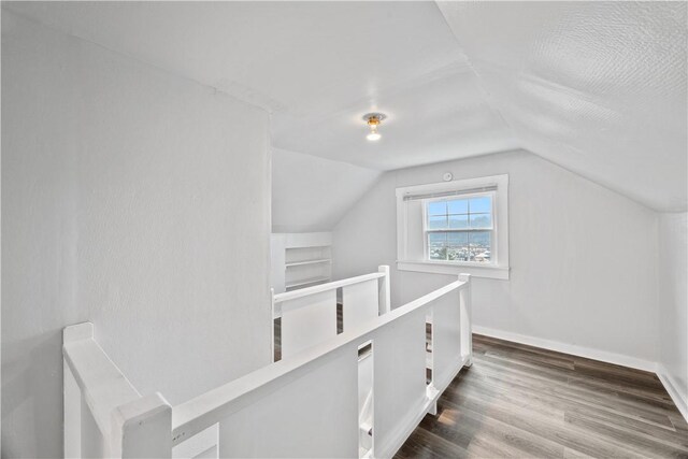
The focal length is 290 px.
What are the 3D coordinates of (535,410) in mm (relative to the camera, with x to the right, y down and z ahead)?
(1273, 1198, 1899)

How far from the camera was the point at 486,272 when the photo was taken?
3.27 metres

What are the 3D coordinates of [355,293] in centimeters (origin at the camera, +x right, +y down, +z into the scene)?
(11, 65, 287)

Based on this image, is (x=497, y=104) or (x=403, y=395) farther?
(x=497, y=104)

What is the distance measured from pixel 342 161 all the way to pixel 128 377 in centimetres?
279

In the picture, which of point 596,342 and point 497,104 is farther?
point 596,342

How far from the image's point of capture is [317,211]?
413 centimetres

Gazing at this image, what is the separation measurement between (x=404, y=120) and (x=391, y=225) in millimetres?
2087

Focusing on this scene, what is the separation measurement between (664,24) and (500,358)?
2.85 meters

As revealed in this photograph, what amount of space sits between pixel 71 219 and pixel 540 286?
364 centimetres

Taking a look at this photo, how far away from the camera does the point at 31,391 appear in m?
1.05

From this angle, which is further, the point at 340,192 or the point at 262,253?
the point at 340,192

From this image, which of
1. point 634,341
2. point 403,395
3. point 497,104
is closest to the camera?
point 403,395

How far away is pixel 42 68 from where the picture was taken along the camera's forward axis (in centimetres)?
110

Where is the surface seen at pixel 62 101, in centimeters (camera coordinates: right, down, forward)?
(-112, -51, 114)

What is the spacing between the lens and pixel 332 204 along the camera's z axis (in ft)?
13.7

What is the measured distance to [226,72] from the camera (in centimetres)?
148

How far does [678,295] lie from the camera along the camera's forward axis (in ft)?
6.34

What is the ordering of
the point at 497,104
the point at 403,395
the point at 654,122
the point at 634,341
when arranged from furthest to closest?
1. the point at 634,341
2. the point at 497,104
3. the point at 403,395
4. the point at 654,122

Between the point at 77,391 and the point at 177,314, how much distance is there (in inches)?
17.8

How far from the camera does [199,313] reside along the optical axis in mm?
1537

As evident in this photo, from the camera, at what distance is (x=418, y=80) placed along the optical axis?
1.57 metres

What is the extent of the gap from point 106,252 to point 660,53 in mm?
1825
